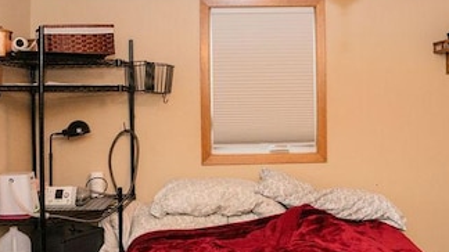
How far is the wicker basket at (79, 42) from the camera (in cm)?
255.3
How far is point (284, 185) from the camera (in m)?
2.760
